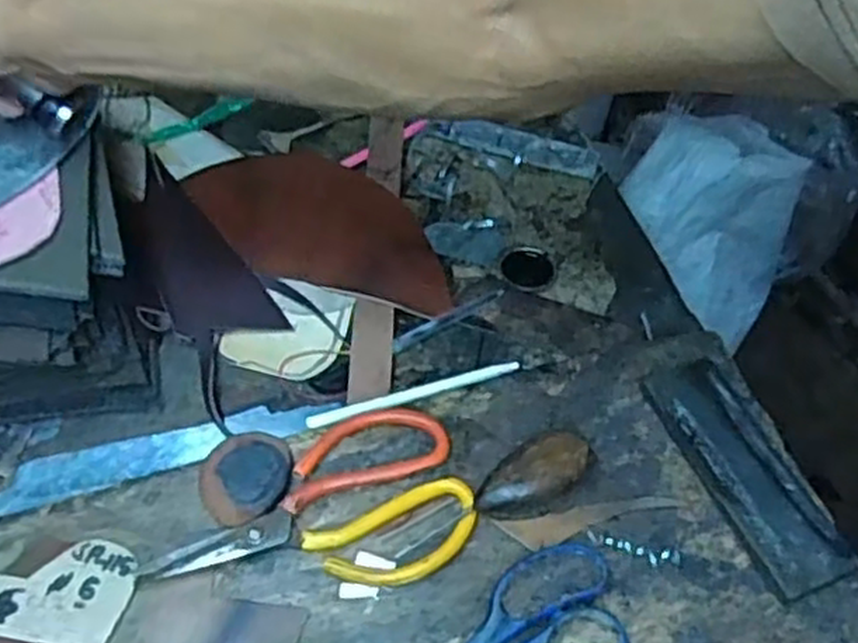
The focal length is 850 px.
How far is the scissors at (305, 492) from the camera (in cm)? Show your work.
Edges: (140, 579), (450, 440)
Real size parallel to the image plane ≈ 19.7 cm
Size in pixels = sqrt((450 - 140)^2 + (579 - 440)^2) = 340 px
Depth = focal length * real size / size in pixels = 850 * 19.7 / 340 = 49.2 cm
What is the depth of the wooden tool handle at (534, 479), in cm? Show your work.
Edges: (483, 514), (585, 439)
Real size parallel to the image plane ≈ 7.4 cm
Size in pixels = sqrt((585 - 483)^2 + (514 - 439)^2) = 127 px
Depth = focal length * real size / size in pixels = 850 * 7.4 / 127 = 49.5 cm
